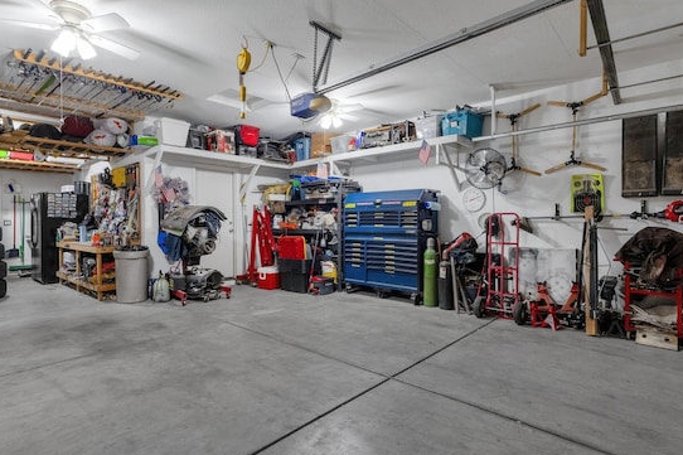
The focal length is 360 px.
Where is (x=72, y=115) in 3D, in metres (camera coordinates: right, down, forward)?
(-3.99, -1.66, 5.16)

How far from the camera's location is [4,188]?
8312mm

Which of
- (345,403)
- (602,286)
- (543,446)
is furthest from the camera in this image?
(602,286)

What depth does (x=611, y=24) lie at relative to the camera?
3.27 m

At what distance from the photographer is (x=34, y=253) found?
6969 millimetres

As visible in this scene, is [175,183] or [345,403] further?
[175,183]

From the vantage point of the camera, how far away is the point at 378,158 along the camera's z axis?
6.30m

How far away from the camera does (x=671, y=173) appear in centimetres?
391

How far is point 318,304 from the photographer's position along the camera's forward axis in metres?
5.06

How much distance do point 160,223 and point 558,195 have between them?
554 cm

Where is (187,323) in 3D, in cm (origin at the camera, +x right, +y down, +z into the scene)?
(-173, 107, 397)

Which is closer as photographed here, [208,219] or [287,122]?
[208,219]

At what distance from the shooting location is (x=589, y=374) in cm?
277

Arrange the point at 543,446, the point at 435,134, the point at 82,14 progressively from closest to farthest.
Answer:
the point at 543,446 → the point at 82,14 → the point at 435,134

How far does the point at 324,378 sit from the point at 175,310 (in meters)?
2.77

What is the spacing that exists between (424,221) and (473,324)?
1.64 metres

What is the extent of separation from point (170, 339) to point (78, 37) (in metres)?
2.80

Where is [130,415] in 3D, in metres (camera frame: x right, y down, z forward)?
(-1.22, 1.09, 2.04)

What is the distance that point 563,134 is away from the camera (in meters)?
4.62

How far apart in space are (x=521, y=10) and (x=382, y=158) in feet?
12.8

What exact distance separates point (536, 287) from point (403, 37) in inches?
136

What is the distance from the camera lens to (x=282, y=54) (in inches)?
146
